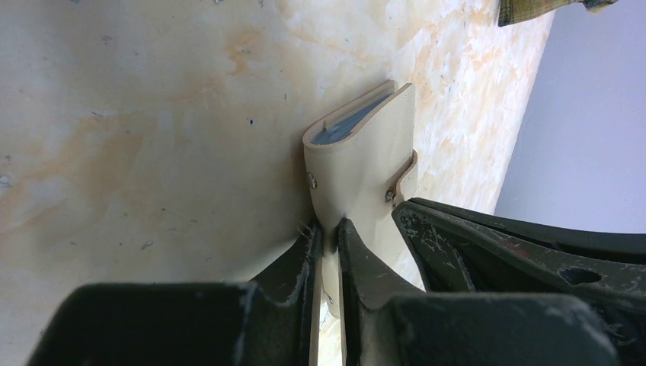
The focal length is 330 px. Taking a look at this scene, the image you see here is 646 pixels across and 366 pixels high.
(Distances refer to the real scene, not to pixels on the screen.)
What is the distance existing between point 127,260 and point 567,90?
24.14 inches

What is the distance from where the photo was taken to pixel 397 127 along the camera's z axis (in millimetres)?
155

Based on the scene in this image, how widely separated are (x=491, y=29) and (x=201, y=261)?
0.283 m

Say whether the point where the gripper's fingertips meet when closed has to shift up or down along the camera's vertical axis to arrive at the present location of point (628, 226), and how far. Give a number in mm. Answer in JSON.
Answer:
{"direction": "down", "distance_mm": 46}

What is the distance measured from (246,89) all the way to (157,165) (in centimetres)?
3.5

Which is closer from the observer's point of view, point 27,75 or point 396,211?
point 27,75

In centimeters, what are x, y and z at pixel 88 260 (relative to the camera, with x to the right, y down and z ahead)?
(-6.0, 1.9, 8.1)

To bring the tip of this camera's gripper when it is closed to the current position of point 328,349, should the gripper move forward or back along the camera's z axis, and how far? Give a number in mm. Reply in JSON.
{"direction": "forward", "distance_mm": 53}

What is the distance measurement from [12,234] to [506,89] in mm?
422

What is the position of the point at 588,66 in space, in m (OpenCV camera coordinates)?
(0.385, -0.172, 0.481)

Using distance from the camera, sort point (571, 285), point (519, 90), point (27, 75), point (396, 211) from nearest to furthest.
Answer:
point (27, 75) < point (571, 285) < point (396, 211) < point (519, 90)

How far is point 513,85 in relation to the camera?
387 millimetres

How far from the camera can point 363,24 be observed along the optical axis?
0.138 metres

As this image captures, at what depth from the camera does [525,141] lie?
0.549 m

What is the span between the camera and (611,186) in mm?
489

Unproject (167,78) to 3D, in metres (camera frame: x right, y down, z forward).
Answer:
(-0.041, -0.027, 0.084)

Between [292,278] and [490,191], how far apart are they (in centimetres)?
44.8

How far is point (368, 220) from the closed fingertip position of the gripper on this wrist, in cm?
2.3

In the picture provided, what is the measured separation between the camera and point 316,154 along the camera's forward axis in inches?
4.64

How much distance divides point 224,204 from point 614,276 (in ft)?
0.377

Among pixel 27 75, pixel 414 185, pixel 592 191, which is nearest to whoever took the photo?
pixel 27 75

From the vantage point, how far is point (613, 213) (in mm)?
493

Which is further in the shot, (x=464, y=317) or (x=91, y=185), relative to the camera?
(x=91, y=185)

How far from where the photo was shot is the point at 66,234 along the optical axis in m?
0.076

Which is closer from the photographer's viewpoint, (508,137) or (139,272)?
(139,272)

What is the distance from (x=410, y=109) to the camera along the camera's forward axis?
0.160 metres

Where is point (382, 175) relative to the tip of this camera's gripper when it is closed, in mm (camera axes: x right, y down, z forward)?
(26, -23, 9)
